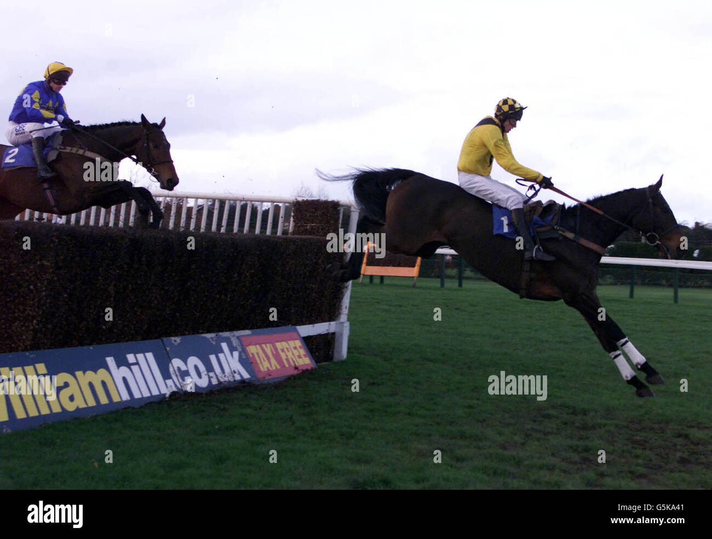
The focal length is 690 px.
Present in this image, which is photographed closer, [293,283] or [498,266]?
[498,266]

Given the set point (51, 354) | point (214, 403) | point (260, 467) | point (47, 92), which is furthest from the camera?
point (47, 92)

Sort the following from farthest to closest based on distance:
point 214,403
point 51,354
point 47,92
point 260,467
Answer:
point 47,92
point 214,403
point 51,354
point 260,467

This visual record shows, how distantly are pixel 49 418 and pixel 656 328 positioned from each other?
10.4m

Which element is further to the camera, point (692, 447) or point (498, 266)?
point (498, 266)

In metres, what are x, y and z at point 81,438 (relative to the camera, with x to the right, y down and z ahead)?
(-1.83, 1.13, 4.61)

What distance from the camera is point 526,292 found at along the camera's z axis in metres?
6.35

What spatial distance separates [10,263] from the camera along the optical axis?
485 centimetres

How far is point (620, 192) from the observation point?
654 centimetres

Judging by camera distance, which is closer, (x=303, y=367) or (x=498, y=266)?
(x=498, y=266)

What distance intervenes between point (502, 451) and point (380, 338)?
17.5 feet

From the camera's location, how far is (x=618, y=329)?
20.5ft

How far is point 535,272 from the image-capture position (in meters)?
6.32

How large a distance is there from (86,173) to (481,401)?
4667 mm

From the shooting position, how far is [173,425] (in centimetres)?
514

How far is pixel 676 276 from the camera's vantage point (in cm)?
1678

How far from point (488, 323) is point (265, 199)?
207 inches

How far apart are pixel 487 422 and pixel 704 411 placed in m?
2.20

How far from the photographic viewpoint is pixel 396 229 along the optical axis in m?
6.51

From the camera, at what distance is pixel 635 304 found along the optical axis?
15.7 metres

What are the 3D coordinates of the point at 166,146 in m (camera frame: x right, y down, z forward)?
(-2.04, -1.32, 7.41)

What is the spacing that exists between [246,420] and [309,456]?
1.08m

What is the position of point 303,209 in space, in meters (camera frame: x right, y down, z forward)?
(-0.65, -0.74, 8.55)
